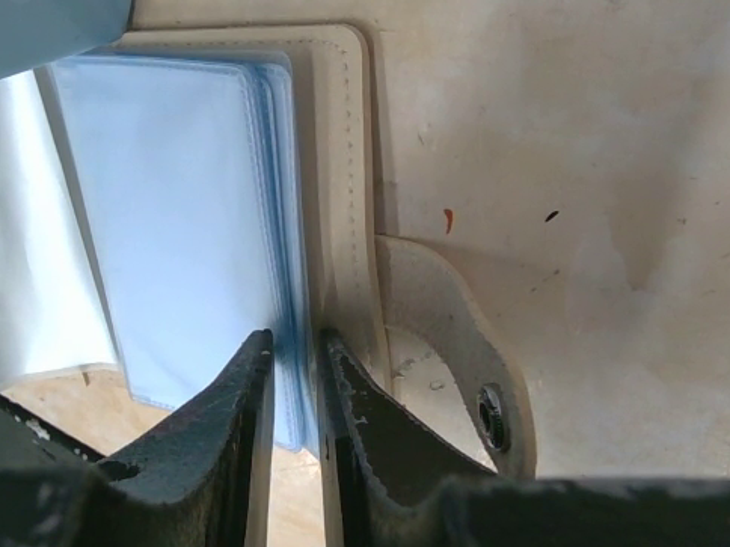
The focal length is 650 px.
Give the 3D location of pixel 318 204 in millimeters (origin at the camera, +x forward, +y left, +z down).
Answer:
(130, 9, -14)

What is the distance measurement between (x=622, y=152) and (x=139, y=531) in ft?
0.301

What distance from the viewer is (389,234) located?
13.2 cm

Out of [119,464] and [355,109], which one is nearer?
[119,464]

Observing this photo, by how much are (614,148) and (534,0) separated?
0.086ft

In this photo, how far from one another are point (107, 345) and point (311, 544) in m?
0.085

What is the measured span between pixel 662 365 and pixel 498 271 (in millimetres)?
32

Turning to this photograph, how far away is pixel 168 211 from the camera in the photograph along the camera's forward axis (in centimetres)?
14.6

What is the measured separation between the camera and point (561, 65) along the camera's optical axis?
103mm

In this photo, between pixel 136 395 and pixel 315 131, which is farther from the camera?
pixel 136 395

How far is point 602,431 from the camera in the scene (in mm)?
131

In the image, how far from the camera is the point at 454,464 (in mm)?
79

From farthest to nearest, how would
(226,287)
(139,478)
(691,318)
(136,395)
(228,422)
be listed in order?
(136,395) > (226,287) > (691,318) > (228,422) > (139,478)

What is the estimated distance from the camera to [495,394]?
0.108 meters

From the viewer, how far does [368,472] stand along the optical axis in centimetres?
7.3

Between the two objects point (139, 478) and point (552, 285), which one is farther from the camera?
point (552, 285)

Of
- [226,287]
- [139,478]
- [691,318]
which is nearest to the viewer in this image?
[139,478]

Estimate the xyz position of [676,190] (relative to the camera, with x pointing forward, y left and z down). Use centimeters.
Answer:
(10.4, -4.8, -1.3)

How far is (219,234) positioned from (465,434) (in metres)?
0.069

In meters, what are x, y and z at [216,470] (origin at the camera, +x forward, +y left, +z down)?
(0.071, 0.016, 0.022)

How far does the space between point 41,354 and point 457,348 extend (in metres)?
0.128

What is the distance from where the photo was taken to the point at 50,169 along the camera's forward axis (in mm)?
164

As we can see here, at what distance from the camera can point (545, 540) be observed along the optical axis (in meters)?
0.033
